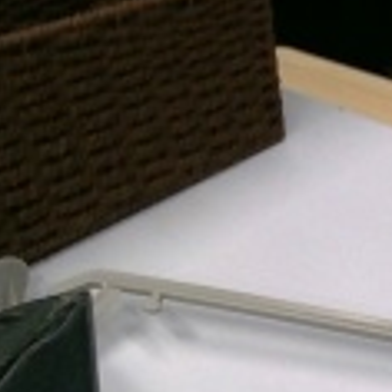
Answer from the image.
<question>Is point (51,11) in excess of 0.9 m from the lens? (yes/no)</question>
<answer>no</answer>
